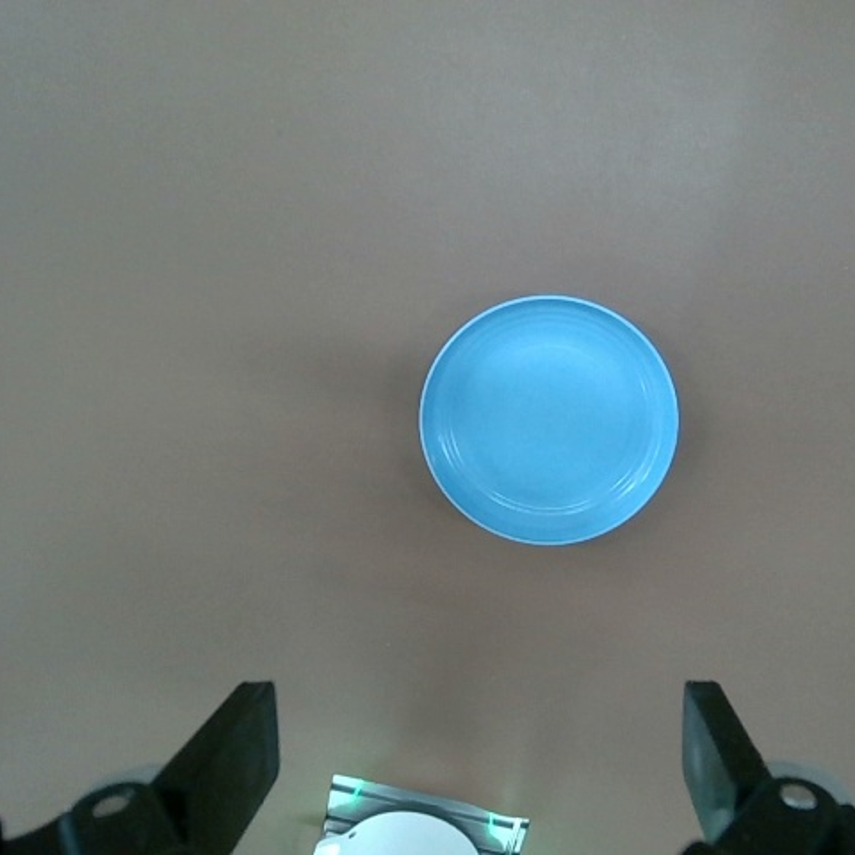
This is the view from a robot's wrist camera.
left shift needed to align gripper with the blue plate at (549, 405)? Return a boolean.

false

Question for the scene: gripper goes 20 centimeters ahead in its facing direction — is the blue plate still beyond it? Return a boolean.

true

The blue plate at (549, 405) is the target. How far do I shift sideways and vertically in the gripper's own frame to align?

right: 2.8 centimeters, then up: 5.2 centimeters

